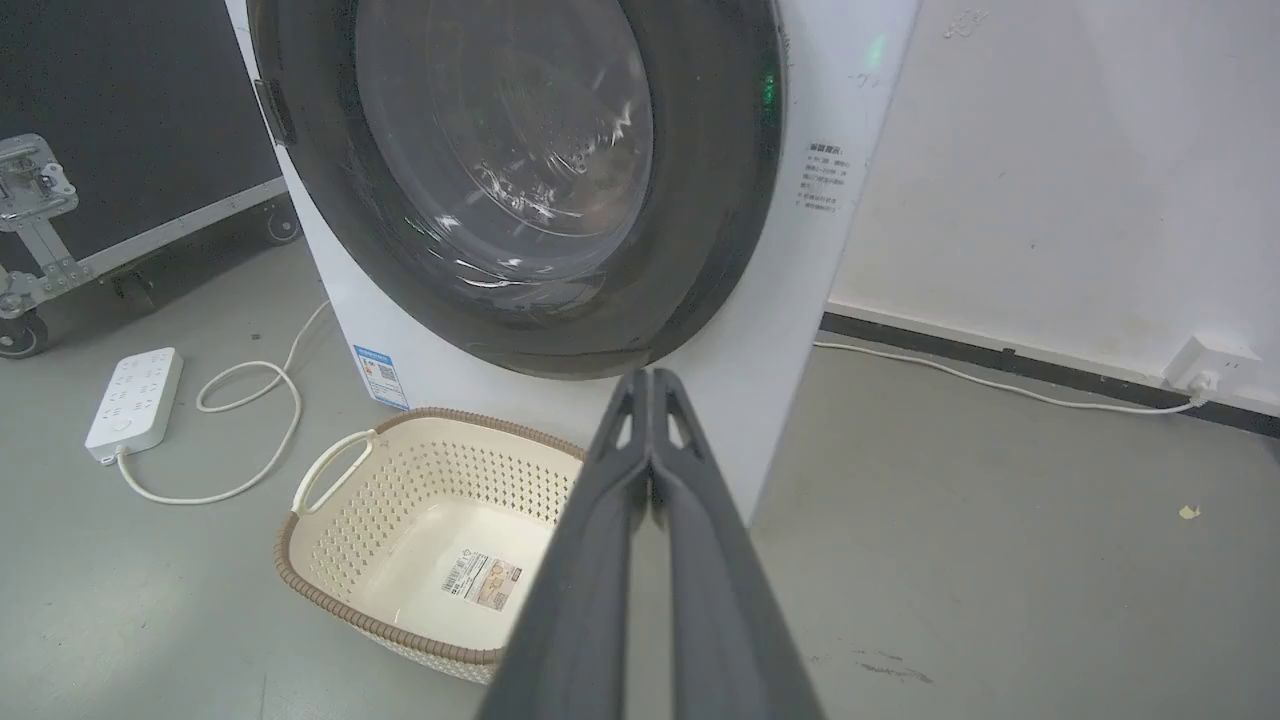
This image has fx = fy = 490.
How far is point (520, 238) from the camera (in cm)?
52.3
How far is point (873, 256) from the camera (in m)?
0.893
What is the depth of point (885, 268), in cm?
89.8
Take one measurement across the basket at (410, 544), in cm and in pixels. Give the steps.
Physical span: about 25.3 cm
Endpoints: (371, 638), (466, 413)
Span in the image = sqrt((466 - 371)^2 + (638 - 413)^2) = 244 px
